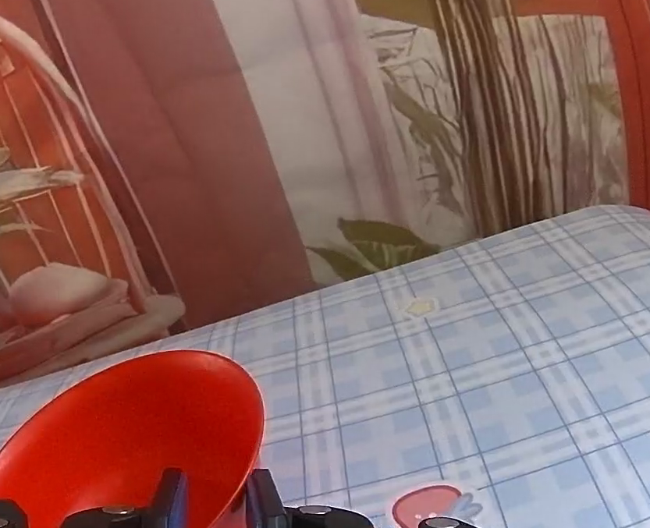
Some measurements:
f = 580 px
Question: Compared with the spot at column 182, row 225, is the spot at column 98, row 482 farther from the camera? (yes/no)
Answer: no

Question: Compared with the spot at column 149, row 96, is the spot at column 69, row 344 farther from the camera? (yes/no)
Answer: yes

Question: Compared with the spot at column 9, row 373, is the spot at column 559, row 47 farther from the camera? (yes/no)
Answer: no

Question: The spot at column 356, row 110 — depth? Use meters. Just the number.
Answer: 0.416

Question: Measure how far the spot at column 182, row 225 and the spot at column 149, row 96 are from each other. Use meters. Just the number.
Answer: 0.106

